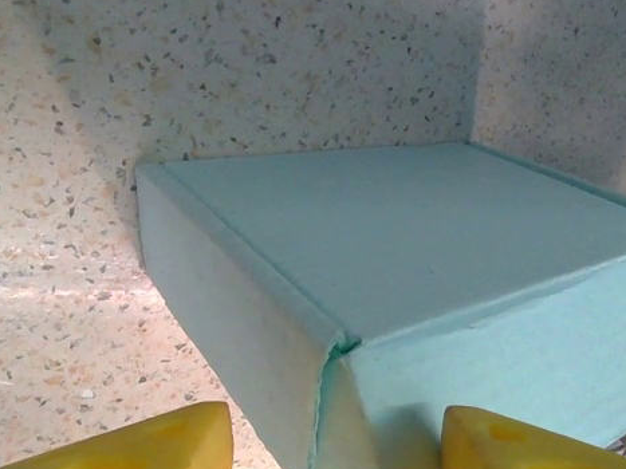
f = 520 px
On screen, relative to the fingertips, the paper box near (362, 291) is higher.
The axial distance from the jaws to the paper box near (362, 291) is 2 cm.
